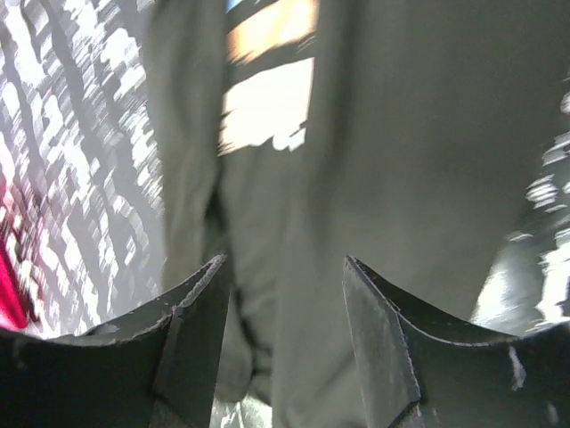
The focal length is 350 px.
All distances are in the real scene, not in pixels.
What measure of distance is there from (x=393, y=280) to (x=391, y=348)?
143mm

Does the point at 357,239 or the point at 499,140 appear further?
the point at 357,239

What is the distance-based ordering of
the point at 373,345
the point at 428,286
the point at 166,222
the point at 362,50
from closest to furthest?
the point at 373,345 < the point at 362,50 < the point at 428,286 < the point at 166,222

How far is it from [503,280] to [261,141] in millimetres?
166

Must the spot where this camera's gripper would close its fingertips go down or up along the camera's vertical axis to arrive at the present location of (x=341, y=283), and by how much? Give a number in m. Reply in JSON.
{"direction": "down", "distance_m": 0.025}

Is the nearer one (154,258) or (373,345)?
(373,345)

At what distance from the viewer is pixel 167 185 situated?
289 millimetres

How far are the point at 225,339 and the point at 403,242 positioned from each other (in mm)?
190

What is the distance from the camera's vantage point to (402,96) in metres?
0.184

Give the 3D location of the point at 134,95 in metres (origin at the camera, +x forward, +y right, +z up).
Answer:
(0.274, -0.121, 0.096)

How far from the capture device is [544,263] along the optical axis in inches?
7.00

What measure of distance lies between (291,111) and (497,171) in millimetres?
119

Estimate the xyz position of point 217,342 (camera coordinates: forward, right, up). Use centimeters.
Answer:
(12.5, -2.5, -4.5)

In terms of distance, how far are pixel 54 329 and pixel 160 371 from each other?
0.533m

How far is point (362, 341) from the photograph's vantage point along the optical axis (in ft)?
0.373

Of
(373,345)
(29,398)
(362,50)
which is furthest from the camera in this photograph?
(362,50)

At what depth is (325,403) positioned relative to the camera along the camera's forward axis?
0.284m

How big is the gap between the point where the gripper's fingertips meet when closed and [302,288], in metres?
0.111

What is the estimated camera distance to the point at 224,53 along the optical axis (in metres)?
0.223

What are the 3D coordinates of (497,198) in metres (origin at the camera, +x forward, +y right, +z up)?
(0.178, 0.108, 0.010)

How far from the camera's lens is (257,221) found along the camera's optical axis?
10.08 inches

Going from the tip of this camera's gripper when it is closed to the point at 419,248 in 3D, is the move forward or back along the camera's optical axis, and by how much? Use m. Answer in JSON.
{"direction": "forward", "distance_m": 0.056}

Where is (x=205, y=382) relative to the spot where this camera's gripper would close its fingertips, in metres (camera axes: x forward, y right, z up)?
(-0.042, -0.024, -0.032)

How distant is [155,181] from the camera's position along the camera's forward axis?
0.294 m

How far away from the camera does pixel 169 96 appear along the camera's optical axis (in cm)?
25.2

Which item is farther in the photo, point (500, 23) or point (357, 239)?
point (357, 239)

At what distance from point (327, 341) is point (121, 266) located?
228 millimetres
